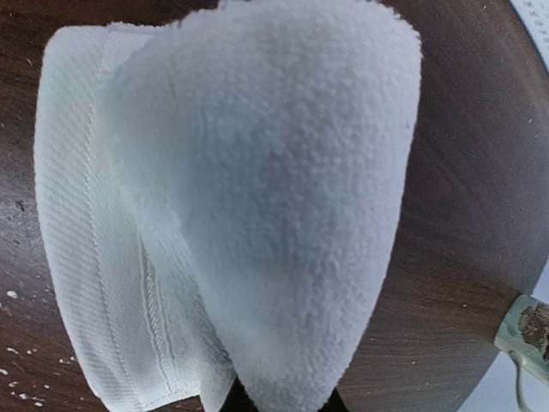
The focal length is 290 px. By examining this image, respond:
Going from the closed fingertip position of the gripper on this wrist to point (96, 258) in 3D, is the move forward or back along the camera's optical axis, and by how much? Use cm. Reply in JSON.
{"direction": "back", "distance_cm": 1.8}

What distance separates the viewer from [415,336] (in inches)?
6.59

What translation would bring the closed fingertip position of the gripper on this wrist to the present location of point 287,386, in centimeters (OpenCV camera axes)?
(0.0, -1.4, -3.6)

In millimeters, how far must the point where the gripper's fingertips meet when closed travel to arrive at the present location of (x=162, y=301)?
46

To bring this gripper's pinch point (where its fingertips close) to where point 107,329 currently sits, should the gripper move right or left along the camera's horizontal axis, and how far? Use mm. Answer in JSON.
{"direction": "left", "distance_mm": 58}

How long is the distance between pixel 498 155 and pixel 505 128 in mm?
21

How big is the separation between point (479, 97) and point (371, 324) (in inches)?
5.68

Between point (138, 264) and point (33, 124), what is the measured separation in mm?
55

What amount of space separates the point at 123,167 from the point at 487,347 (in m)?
0.39

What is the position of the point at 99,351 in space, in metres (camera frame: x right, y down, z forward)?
(-0.062, 0.051, 0.078)

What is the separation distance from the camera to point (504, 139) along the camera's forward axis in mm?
155

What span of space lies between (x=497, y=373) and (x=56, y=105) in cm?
54.3

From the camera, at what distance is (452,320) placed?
0.18 metres

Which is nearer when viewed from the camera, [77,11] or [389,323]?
[77,11]

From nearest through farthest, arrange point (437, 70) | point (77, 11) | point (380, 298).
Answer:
point (77, 11) < point (437, 70) < point (380, 298)

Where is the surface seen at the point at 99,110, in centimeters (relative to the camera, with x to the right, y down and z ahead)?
(-4.8, -2.5, 6.5)

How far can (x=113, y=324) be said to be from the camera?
0.08 meters

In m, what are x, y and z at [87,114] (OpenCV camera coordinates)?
(-0.052, -0.024, 0.065)

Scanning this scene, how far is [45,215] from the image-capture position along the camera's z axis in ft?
0.21

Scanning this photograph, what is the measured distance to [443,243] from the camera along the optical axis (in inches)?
5.89

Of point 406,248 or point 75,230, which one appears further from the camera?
point 406,248

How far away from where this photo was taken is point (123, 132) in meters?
0.07

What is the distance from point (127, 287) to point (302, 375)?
58 millimetres

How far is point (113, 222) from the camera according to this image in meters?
0.07

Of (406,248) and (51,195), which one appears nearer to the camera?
(51,195)

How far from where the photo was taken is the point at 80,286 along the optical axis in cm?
7.2

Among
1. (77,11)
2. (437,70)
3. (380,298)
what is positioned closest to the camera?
(77,11)
